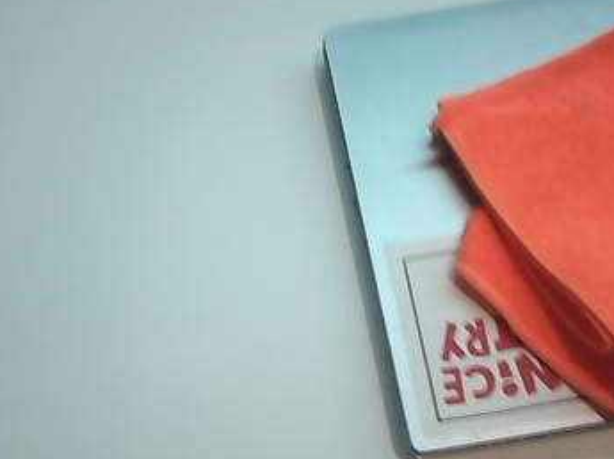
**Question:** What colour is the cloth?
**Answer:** The cloth is bright orange-red.

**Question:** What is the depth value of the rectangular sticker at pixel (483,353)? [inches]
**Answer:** 13.7 inches

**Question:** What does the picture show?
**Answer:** A folded cloth lies over part of a closed, laptop-like metallic device with a sticker on it, on a plain pale surface.

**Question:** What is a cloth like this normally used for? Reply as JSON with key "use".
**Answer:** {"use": "wiping and cleaning surfaces"}

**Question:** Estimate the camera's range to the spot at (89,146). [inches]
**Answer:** 17.0 inches

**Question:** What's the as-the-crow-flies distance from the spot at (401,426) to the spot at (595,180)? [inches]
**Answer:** 5.6 inches

